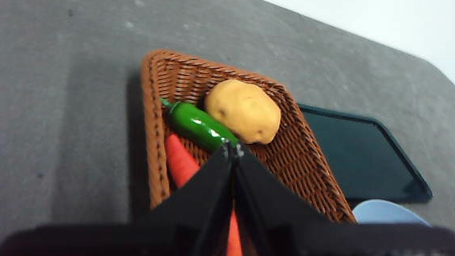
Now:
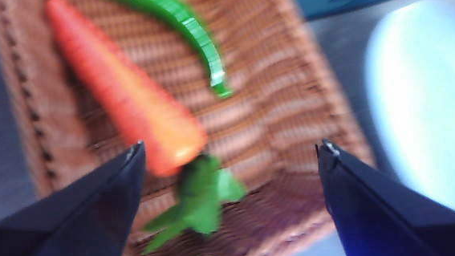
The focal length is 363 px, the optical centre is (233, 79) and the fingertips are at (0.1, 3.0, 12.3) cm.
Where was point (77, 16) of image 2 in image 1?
[184, 148]
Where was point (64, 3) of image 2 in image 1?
[178, 139]
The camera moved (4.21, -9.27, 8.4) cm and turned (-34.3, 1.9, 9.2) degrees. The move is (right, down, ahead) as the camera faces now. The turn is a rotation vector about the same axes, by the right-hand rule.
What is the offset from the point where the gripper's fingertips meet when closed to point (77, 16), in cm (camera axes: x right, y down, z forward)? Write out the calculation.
Match in image 1: (184, 148)
Lens distortion: small
With the camera's turn undone = (184, 148) rotated by (34.3, -1.9, -9.2) degrees = (162, -69)
Shift in x = 162 - 77 = 85 px
Pixels from centre = 162 - 233 = -71 px
Depth = (focal length * move right - pixels from centre * move ahead) / shift = (363 * 4.21 - (-71) * 8.4) / 85 = (1528.23 - (-596.4)) / 85 = 2124.63 / 85 = 25.0 cm
Right of the camera = (x - centre x) * depth / focal length = (77 - 233) * 25.0 / 363 = -10.7 cm
Down from the camera = (y - centre y) * depth / focal length = (16 - 79) * 25.0 / 363 = -4.3 cm
Offset = (right, down, depth) - fingertips = (-10.7, -4.3, 25.0) - (0.1, 3.0, 12.3) = (-10.8, -7.3, 12.7) cm
Between the fingers? no
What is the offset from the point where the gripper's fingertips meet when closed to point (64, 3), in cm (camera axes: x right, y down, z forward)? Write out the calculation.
Match in image 1: (178, 139)
Lens distortion: small
With the camera's turn undone = (178, 139) rotated by (34.3, -1.9, -9.2) degrees = (153, -78)
Shift in x = 153 - 64 = 89 px
Pixels from centre = 153 - 233 = -80 px
Depth = (focal length * move right - pixels from centre * move ahead) / shift = (363 * 4.21 - (-80) * 8.4) / 89 = (1528.23 - (-672)) / 89 = 2200.23 / 89 = 24.7 cm
Right of the camera = (x - centre x) * depth / focal length = (64 - 233) * 24.7 / 363 = -11.5 cm
Down from the camera = (y - centre y) * depth / focal length = (3 - 79) * 24.7 / 363 = -5.2 cm
Offset = (right, down, depth) - fingertips = (-11.5, -5.2, 24.7) - (0.1, 3.0, 12.3) = (-11.6, -8.2, 12.4) cm
Between the fingers? no
